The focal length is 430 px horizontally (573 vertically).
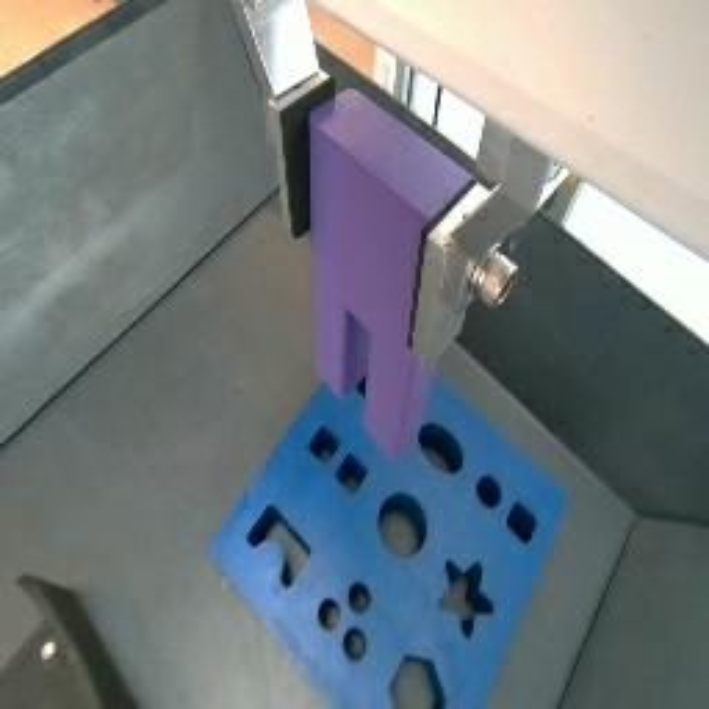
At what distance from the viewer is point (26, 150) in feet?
1.460

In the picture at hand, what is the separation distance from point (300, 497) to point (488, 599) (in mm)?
171

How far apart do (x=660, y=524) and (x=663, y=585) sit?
48 millimetres

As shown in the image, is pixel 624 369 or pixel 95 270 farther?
pixel 95 270

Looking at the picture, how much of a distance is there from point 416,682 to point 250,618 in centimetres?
15.3

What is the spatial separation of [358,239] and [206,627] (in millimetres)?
352

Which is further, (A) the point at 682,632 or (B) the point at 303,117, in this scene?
(A) the point at 682,632

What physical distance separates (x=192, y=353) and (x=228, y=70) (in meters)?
0.275

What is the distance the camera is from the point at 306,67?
5.40 inches

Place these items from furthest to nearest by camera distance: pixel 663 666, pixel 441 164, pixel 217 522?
pixel 217 522 → pixel 663 666 → pixel 441 164

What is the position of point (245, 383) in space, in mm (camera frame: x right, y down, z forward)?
(-113, 24, 481)

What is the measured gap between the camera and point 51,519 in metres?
0.423

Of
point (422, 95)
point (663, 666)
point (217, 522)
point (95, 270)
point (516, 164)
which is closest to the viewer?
point (516, 164)

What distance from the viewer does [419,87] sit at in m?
0.656

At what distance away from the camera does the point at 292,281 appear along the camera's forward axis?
53.4 centimetres

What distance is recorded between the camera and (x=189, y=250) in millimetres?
532

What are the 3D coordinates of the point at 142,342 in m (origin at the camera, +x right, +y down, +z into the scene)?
(-0.237, -0.011, 0.500)

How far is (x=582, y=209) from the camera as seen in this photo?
1.763 feet

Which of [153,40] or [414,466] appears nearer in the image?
[414,466]

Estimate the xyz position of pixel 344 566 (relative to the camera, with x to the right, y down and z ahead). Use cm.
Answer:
(-0.1, 13.4, 36.2)

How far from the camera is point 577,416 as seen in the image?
1.418ft

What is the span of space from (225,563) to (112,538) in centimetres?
13.8

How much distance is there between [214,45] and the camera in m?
0.533
